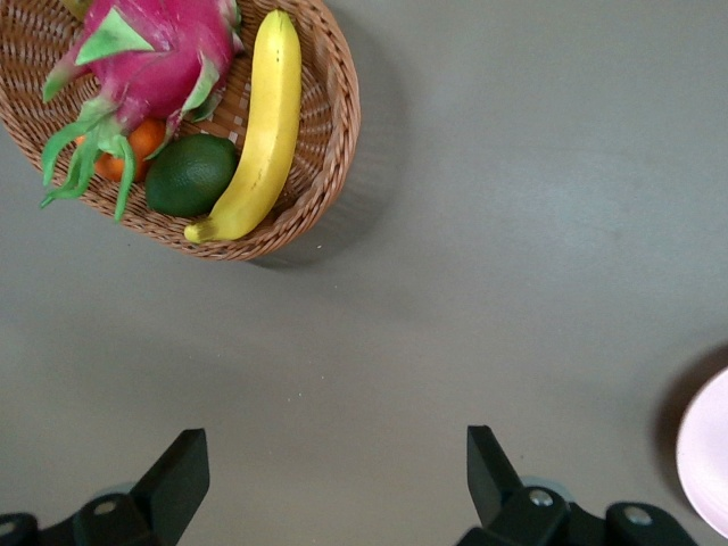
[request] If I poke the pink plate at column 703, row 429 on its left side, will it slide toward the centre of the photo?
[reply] No
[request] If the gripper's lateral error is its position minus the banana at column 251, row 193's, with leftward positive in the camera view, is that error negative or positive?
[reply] Negative
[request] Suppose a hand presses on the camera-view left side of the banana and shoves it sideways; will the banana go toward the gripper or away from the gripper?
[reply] Toward the gripper
